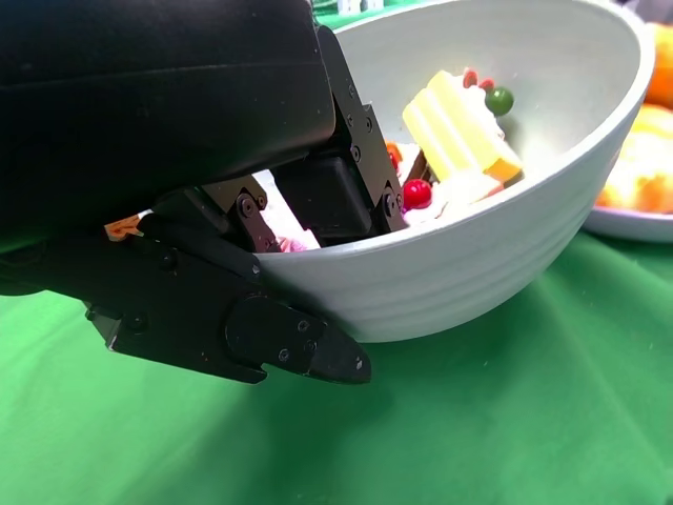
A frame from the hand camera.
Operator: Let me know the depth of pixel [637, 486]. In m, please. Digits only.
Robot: 0.123
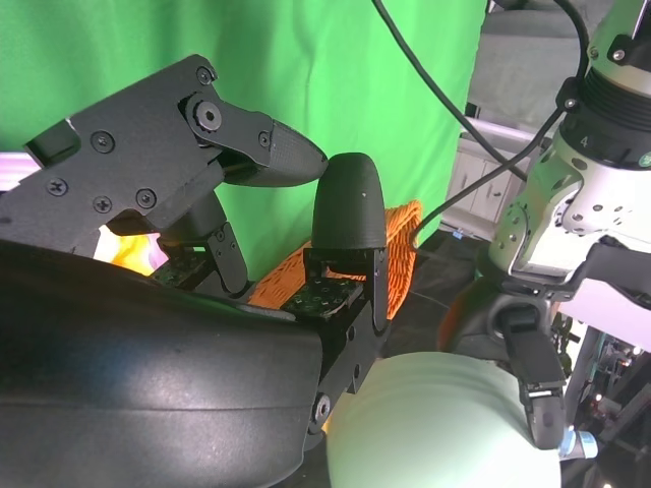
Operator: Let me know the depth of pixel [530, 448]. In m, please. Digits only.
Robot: 0.276
